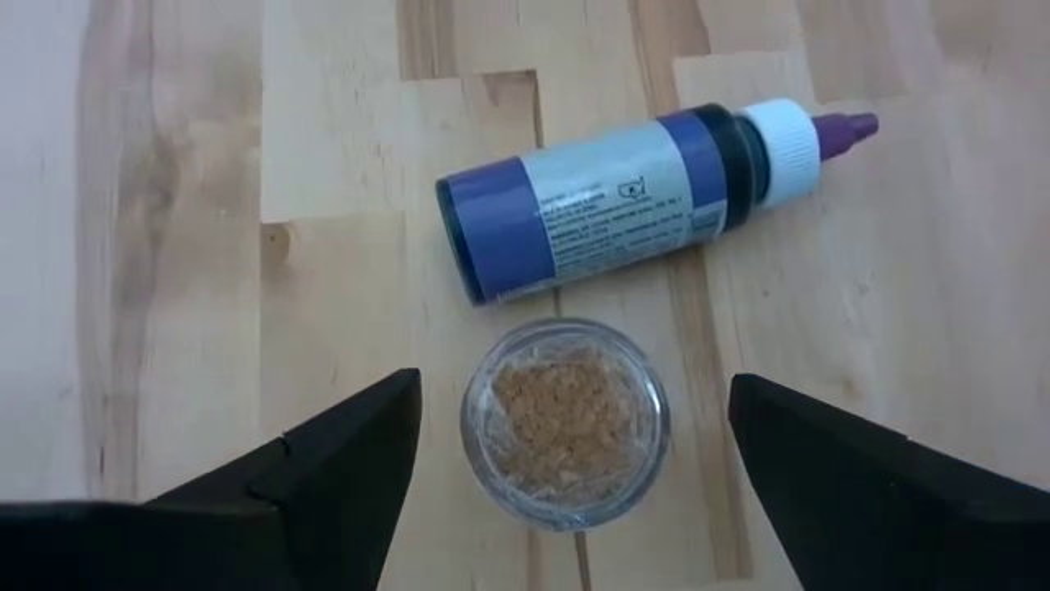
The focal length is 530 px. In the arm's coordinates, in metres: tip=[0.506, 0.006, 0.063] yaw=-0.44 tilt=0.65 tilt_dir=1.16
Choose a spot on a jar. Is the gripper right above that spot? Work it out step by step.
Jar: at (565, 422)
Where the gripper would land: (578, 393)
Error right in the picture: about -0.004 m
Error up in the picture: about -0.008 m
Picture right, in the arm's axes = (cos(yaw), sin(yaw)) = (cos(-0.44), sin(-0.44)) = (0.905, -0.426)
Picture up, in the arm's axes = (-sin(yaw), cos(yaw)) = (0.426, 0.905)
Move = error right * picture right + error up * picture up = -0.004 * (0.905, -0.426) + (-0.008) * (0.426, 0.905) = (-0.007, -0.006) m
Goal = tip + move = (0.506, 0.006) + (-0.007, -0.006) = (0.499, 0.000) m
Distance to move = sqrt((-0.007)^2 + (-0.006)^2) = 0.009 m
Lined up (within 0.02 m)? 0.009 < 0.02, so yes
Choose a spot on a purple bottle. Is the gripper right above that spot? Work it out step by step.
Purple bottle: at (632, 181)
Where the gripper would land: (578, 393)
Error right in the picture: about 0.014 m
Error up in the picture: about 0.050 m
Picture right, in the arm's axes = (cos(yaw), sin(yaw)) = (cos(-0.44), sin(-0.44)) = (0.905, -0.426)
Picture up, in the arm's axes = (-sin(yaw), cos(yaw)) = (0.426, 0.905)
Move = error right * picture right + error up * picture up = 0.014 * (0.905, -0.426) + 0.050 * (0.426, 0.905) = (0.034, 0.039) m
Goal = tip + move = (0.506, 0.006) + (0.034, 0.039) = (0.540, 0.045) m
Distance to move = sqrt(0.034^2 + 0.039^2) = 0.052 m
Lined up (within 0.02 m)? 0.052 >= 0.02, so no
